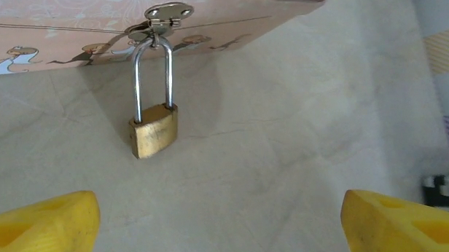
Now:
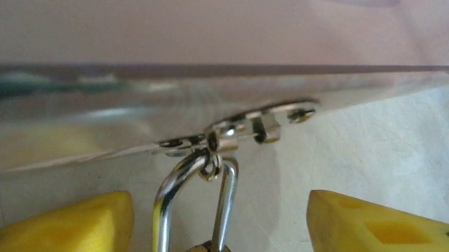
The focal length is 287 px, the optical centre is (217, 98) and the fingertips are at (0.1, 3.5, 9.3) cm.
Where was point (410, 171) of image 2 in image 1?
[325, 90]
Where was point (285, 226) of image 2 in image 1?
[224, 113]
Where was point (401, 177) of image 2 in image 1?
[317, 93]
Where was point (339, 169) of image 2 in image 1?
[264, 83]
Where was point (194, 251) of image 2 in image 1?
[157, 106]
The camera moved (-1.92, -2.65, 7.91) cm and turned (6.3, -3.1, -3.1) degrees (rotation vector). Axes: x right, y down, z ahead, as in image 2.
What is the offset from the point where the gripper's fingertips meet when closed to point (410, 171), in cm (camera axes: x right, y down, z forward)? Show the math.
Same point in image 1: (325, 90)
Lens distortion: small
With the camera's turn undone = (325, 90) rotated by (-6.3, 3.1, 3.1) degrees = (343, 128)
Parallax in x = 343 - 410 = -67 px
Pixels from centre = 343 - 217 = 126 px
Depth = (focal length * move right - pixels from centre * move ahead) / parallax = (287 * (-1.92) - 126 * 7.91) / (-67) = (-551.04 - 996.66) / (-67) = -1547.7 / (-67) = 23.1 cm
Right of the camera ≈ 15.7 cm
Down from the camera ≈ 6.0 cm
Offset = (right, down, depth) - fingertips = (15.7, 6.0, 23.1) - (0.1, 3.5, 9.3) = (15.6, 2.5, 13.8) cm
Is that point where the fingertips would close? no
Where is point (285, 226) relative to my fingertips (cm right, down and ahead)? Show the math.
Same point in image 1: (224, 113)
Lens distortion: small
With the camera's turn undone = (224, 113) rotated by (-6.3, 3.1, 3.1) degrees = (238, 146)
Parallax in y = 146 - 226 = -80 px
Pixels from centre = 146 - 98 = 48 px
Depth = (focal length * move down - pixels from centre * move ahead) / parallax = (287 * (-2.65) - 48 * 7.91) / (-80) = (-760.55 - 379.68) / (-80) = -1140.23 / (-80) = 14.3 cm
Right of the camera = (x - centre x) * depth / focal length = (285 - 217) * 14.3 / 287 = 3.4 cm
Down from the camera = (y - centre y) * depth / focal length = (226 - 98) * 14.3 / 287 = 6.4 cm
Offset = (right, down, depth) - fingertips = (3.4, 6.4, 14.3) - (0.1, 3.5, 9.3) = (3.3, 2.9, 5.0) cm
Is that point where the fingertips would close? no
